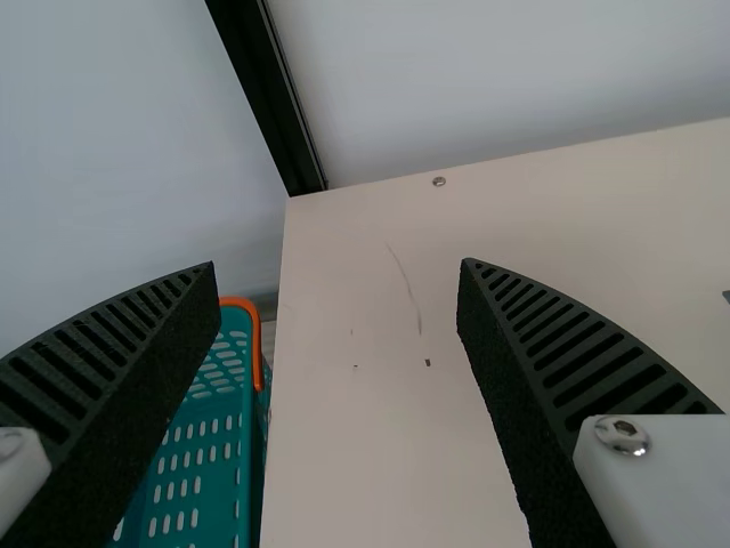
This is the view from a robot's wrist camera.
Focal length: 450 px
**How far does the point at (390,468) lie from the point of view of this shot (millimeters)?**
Around 310 mm

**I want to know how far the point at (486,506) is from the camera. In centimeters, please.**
Around 28.5 cm

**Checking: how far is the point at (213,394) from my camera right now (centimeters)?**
Around 60.5 cm

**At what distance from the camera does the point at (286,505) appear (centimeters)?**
Around 30.7 cm

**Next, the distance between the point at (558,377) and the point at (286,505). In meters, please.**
Around 0.280 m

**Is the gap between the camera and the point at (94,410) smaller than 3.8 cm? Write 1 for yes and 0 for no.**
0

